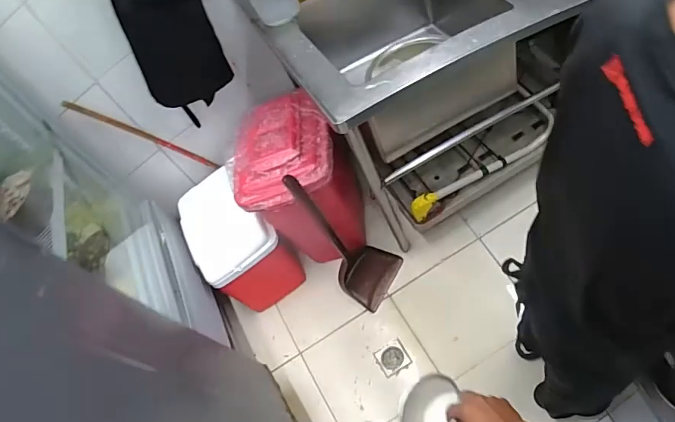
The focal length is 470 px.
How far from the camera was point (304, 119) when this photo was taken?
141.5 cm

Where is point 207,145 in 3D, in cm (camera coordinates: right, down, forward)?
(-46.9, -24.5, 163.7)

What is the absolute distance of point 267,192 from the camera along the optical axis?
1.32m

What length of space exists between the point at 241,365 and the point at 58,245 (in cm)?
62.7

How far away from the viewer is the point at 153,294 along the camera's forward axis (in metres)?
1.32

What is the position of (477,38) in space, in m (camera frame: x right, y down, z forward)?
(0.334, -0.450, 1.099)

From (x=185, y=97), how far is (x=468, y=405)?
1.17 m

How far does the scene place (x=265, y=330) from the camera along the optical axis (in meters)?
1.75

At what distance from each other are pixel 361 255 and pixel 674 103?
1518 mm

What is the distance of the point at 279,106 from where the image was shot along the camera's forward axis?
1.47 meters

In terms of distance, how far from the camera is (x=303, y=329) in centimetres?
169.9

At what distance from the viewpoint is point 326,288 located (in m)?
1.75

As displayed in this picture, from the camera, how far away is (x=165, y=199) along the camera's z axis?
1674mm

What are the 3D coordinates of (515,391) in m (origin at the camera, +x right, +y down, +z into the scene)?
(0.569, 0.571, 1.345)

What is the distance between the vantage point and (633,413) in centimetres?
113.0
